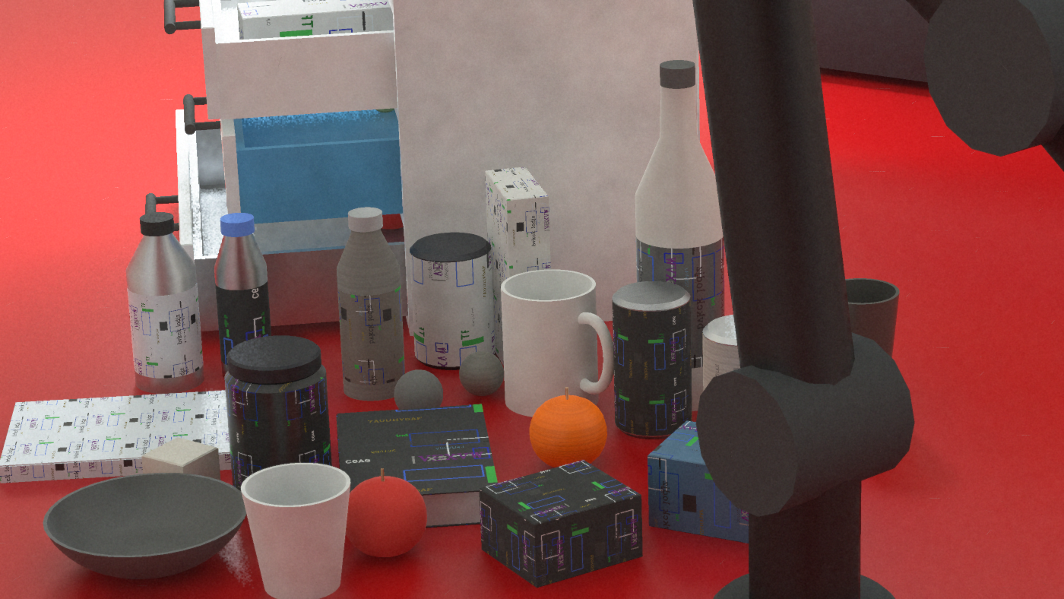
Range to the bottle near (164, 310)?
Approximately 2.45m.
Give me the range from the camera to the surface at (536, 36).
Approximately 2.51m.
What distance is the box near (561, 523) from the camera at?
Approximately 2.07m.
